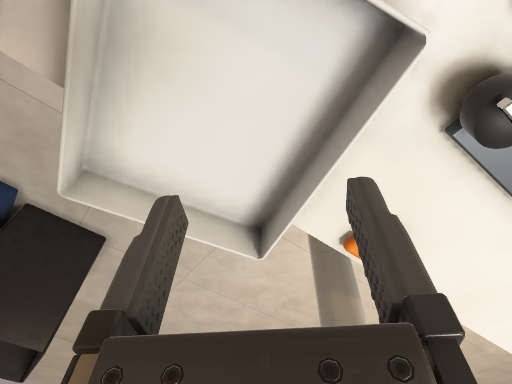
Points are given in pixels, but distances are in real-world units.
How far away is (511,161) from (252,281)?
5.045 feet

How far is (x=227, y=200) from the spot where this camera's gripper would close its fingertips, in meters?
0.224

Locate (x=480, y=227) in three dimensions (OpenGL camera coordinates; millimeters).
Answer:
(274, -43, -374)

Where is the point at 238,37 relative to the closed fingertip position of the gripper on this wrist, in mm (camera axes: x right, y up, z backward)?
(-17, 127, -114)

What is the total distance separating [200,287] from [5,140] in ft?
3.764

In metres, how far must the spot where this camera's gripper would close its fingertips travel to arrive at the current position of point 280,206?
0.217

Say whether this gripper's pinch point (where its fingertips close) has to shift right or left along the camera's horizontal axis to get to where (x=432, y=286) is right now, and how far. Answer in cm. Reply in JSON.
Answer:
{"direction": "right", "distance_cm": 4.3}

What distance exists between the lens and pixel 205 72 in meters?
0.262

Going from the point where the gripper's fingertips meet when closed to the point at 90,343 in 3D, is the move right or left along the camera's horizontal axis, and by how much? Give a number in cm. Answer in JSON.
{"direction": "left", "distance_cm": 4.5}

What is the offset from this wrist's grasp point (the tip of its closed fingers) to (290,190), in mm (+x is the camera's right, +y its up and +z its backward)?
(35, 6, -204)

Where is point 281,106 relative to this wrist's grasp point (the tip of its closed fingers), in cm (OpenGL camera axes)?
(2.0, 8.2, -14.9)

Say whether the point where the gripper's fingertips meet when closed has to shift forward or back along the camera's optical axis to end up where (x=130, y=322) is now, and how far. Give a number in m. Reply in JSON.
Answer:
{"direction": "back", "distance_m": 0.043}

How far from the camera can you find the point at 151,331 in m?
0.094

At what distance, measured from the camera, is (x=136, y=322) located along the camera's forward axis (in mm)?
87

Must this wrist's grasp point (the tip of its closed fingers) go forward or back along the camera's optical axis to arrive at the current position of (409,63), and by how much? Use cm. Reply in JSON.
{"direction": "forward", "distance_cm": 8.0}

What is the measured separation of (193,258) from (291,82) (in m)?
1.452

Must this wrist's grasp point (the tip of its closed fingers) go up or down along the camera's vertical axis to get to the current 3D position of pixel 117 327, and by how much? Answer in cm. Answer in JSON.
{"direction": "down", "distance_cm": 3.2}

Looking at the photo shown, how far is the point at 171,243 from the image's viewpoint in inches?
4.51

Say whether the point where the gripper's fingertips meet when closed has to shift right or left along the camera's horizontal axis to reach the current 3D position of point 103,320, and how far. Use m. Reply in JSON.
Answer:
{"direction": "left", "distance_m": 0.044}

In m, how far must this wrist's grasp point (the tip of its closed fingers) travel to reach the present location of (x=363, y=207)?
0.042
